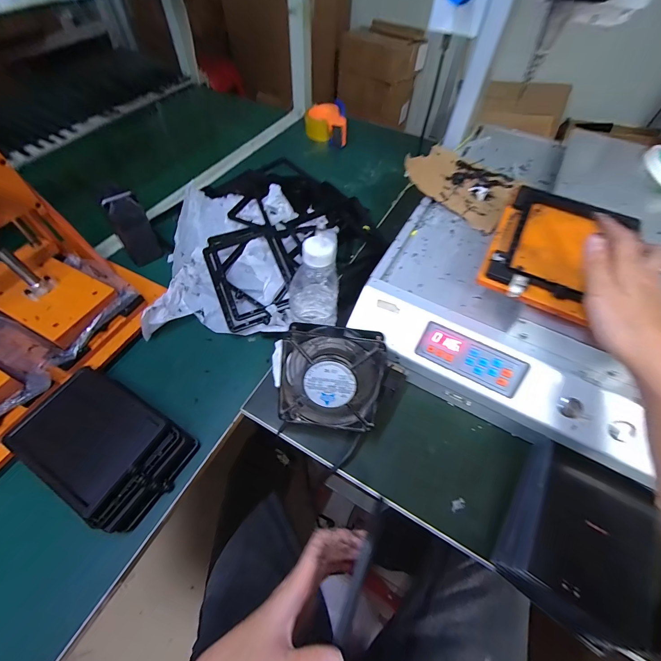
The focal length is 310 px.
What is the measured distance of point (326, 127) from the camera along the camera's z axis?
0.806 m

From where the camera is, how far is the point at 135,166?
1051 millimetres

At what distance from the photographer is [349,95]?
61.97 inches

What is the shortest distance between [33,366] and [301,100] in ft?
3.012

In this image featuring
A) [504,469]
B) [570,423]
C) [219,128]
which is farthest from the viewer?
[219,128]

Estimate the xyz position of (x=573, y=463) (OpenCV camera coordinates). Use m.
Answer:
(0.280, 0.154, 0.365)

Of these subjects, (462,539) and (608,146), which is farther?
(608,146)

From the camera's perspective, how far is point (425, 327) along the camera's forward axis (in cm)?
37.1

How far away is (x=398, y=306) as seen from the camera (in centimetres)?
37.9

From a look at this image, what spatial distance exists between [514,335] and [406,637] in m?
0.438

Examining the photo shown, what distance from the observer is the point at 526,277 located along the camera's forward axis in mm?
323

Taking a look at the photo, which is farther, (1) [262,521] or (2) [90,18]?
(2) [90,18]

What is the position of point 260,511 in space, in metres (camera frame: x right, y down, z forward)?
(-0.128, 0.330, 0.561)

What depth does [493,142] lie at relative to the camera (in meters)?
0.598

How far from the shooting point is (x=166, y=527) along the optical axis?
0.909 meters

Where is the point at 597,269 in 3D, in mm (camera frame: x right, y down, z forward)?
(236, -54, 279)

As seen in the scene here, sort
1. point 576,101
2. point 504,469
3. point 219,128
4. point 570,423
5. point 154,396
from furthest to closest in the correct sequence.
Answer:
point 576,101 → point 219,128 → point 154,396 → point 504,469 → point 570,423

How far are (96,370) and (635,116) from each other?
7.999 feet

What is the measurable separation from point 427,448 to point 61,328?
20.25 inches

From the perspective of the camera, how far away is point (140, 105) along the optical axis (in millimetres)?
914

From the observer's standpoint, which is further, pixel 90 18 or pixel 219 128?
pixel 90 18

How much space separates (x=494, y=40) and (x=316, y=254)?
0.461 m

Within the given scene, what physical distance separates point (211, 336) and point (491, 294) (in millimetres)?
401
